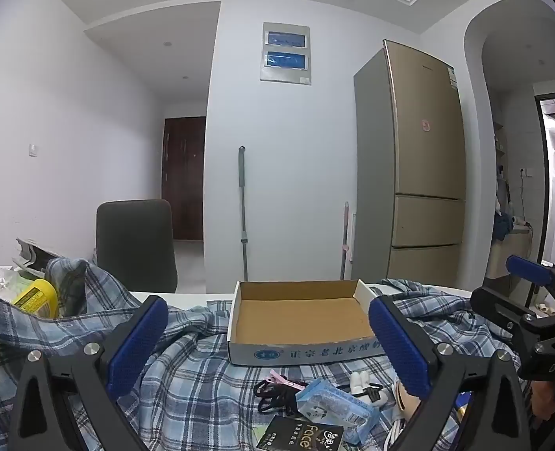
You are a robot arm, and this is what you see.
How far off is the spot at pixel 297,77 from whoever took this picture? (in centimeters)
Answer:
134.9 cm
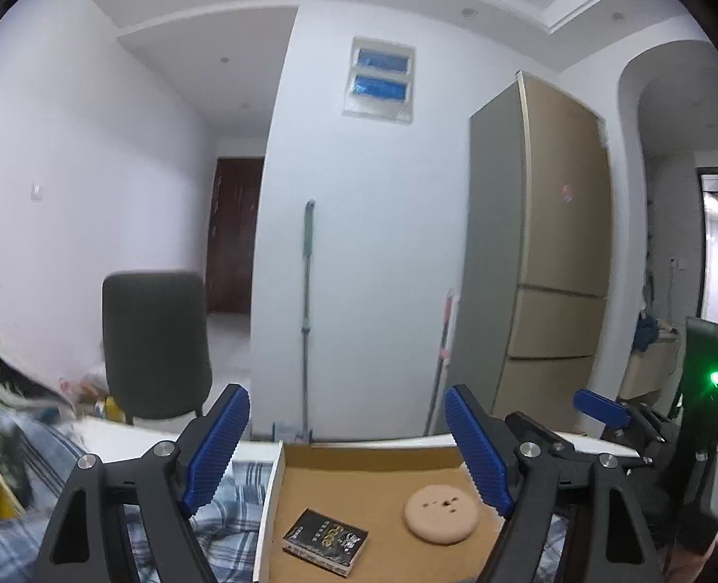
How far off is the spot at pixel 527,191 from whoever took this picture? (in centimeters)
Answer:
86.0 cm
